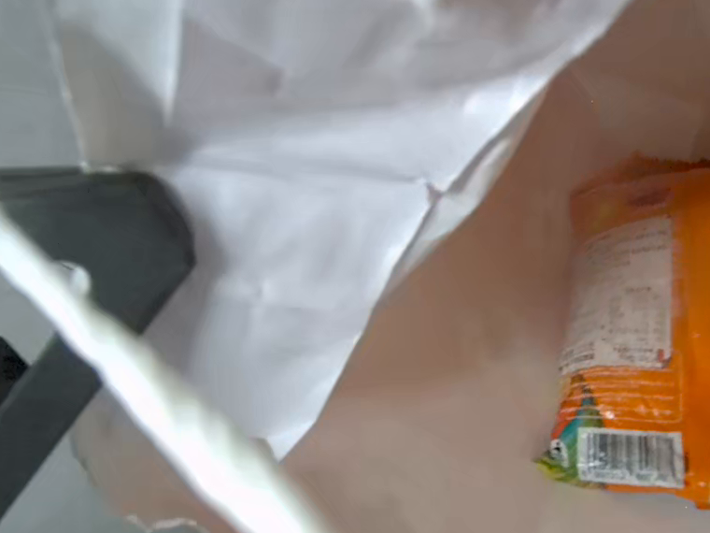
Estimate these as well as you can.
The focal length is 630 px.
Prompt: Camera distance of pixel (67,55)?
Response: 8.9cm

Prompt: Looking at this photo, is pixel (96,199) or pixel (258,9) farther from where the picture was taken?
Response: pixel (96,199)

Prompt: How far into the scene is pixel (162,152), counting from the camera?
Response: 10.4cm

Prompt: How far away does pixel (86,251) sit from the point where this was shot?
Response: 10.6cm

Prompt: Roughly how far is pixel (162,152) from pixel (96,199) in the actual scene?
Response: 1.1cm

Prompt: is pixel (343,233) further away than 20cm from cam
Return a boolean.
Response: false

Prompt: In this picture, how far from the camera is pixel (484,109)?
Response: 7.8cm

